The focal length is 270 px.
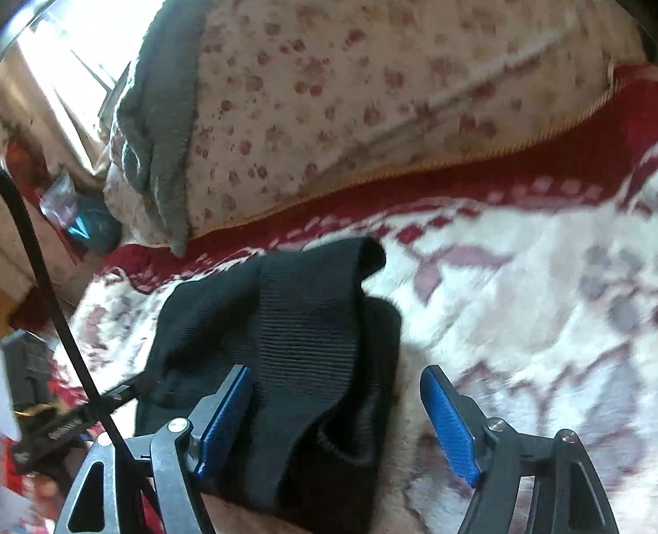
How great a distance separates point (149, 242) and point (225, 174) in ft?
1.290

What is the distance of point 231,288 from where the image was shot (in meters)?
0.136

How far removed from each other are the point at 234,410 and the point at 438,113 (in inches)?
13.62

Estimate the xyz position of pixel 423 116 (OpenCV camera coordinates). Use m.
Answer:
(0.112, -0.187, 0.283)

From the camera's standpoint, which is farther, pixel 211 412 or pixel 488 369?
pixel 488 369

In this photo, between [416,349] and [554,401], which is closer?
[554,401]

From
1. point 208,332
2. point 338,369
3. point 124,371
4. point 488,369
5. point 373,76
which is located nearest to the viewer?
point 338,369

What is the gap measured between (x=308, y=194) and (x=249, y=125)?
6.54 inches

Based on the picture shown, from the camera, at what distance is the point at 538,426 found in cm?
8.4

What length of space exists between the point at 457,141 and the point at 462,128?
0.064 ft

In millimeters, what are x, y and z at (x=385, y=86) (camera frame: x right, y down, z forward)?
(70, -235, 291)

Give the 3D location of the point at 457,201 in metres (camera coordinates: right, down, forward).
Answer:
(0.123, -0.066, 0.240)

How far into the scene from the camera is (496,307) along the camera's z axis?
14.1 cm

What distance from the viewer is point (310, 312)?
0.345 feet

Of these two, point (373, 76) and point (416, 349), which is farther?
point (373, 76)

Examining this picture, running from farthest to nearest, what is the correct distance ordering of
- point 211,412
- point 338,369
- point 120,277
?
point 120,277
point 338,369
point 211,412

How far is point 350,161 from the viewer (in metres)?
0.352

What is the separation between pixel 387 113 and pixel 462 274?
0.781ft

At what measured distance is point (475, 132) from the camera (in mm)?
267

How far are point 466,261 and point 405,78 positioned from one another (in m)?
0.255

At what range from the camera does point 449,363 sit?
131 mm

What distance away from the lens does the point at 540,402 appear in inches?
3.63

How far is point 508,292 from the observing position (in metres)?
0.143
